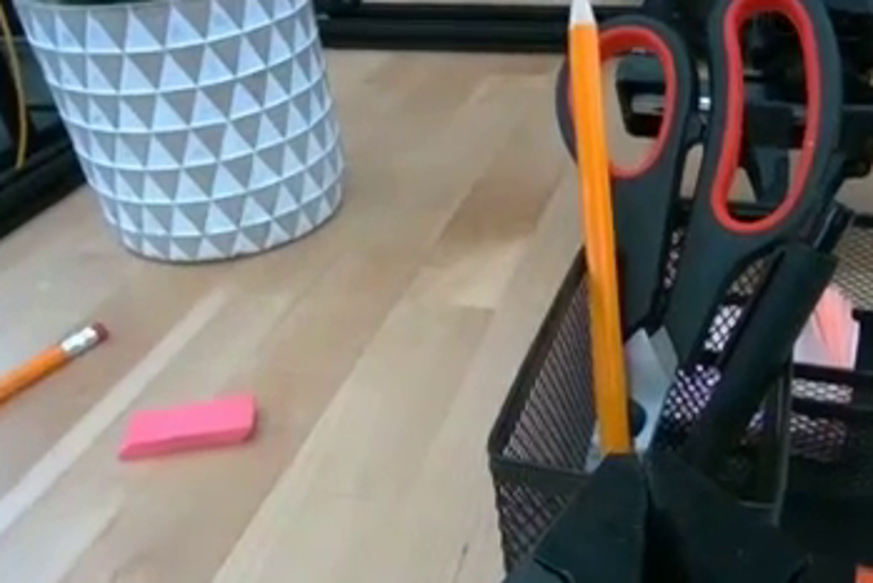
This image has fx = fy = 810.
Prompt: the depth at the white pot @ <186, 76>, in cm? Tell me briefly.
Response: That's 35.1 cm.

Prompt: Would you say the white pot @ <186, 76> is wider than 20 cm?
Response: no

